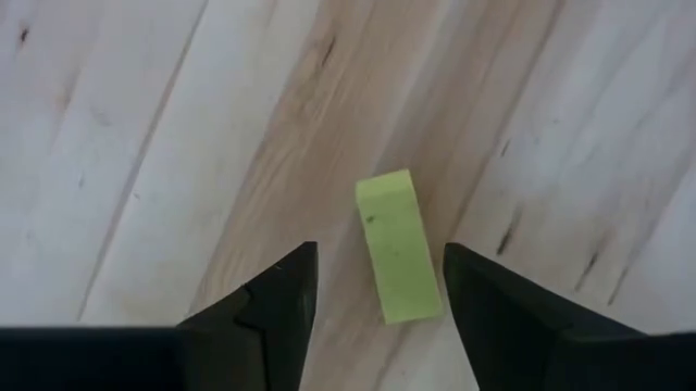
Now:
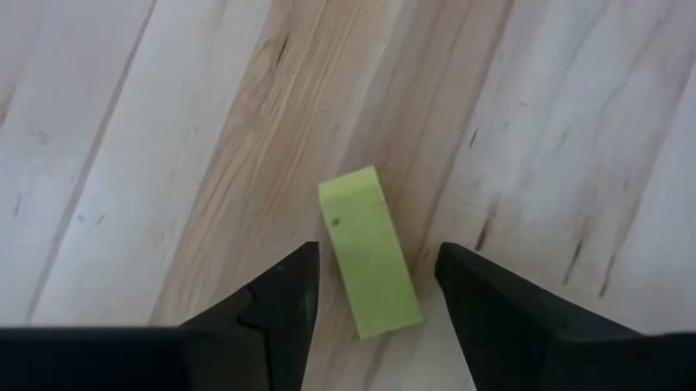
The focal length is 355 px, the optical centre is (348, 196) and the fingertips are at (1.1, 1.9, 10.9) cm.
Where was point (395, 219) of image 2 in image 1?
[425, 219]
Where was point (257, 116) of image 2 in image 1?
[301, 114]
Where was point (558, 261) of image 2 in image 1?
[574, 267]
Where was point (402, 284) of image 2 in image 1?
[427, 277]
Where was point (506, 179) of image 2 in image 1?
[533, 188]
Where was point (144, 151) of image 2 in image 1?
[195, 141]
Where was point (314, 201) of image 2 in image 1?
[352, 197]
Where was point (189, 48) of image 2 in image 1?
[241, 47]
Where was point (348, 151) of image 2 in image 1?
[385, 152]
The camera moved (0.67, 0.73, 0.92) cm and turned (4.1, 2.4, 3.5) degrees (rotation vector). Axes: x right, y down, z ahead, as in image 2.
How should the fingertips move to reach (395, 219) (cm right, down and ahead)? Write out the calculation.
Same point in image 1: (425, 219)
Lens distortion: small
With the camera's turn undone = (425, 219) rotated by (-4.1, -2.4, -3.5) degrees = (412, 240)
Parallax in y = 240 - 219 = 21 px
Pixels from centre = 240 - 196 = 44 px
Depth = (focal length × move down - pixels from centre × move ahead) / parallax = (355 × 0.73 - 44 × 0.92) / 21 = (259.15 - 40.48) / 21 = 218.67 / 21 = 10.4 cm
Right of the camera = (x - centre x) × depth / focal length = (395 - 348) × 10.4 / 355 = 1.4 cm
Down from the camera = (y - centre y) × depth / focal length = (219 - 196) × 10.4 / 355 = 0.7 cm
From the fingertips = (right, down, depth) - fingertips = (1.4, 0.7, 10.4) - (1.1, 1.9, 10.9) = (0.3, -1.2, -0.5) cm
Between the fingers? maybe
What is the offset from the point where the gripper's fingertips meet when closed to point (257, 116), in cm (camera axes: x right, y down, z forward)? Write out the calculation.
Same point in image 1: (301, 114)
Lens distortion: small
With the camera's turn undone = (301, 114) rotated by (-4.1, -2.4, -3.5) degrees = (282, 143)
Parallax in y = 143 - 116 = 27 px
Pixels from centre = 143 - 196 = -53 px
Depth = (focal length × move down - pixels from centre × move ahead) / parallax = (355 × 0.73 - (-53) × 0.92) / 27 = (259.15 - (-48.76)) / 27 = 307.91 / 27 = 11.4 cm
Right of the camera = (x - centre x) × depth / focal length = (257 - 348) × 11.4 / 355 = -2.9 cm
Down from the camera = (y - centre y) × depth / focal length = (116 - 196) × 11.4 / 355 = -2.6 cm
From the fingertips = (right, down, depth) - fingertips = (-2.9, -2.6, 11.4) - (1.1, 1.9, 10.9) = (-4.0, -4.5, 0.5) cm
Between the fingers? no
